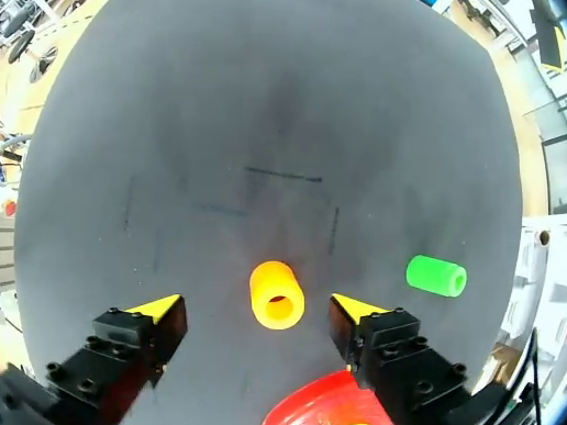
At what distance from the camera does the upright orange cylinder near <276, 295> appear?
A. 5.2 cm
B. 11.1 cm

B

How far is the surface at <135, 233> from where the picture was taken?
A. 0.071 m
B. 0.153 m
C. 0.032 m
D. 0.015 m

B

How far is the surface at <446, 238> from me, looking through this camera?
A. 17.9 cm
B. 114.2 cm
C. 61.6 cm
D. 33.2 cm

A

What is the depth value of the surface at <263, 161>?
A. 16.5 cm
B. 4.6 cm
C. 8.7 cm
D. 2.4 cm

A

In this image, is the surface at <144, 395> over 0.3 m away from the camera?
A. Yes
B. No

B

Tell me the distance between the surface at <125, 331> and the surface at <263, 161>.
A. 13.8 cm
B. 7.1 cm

A

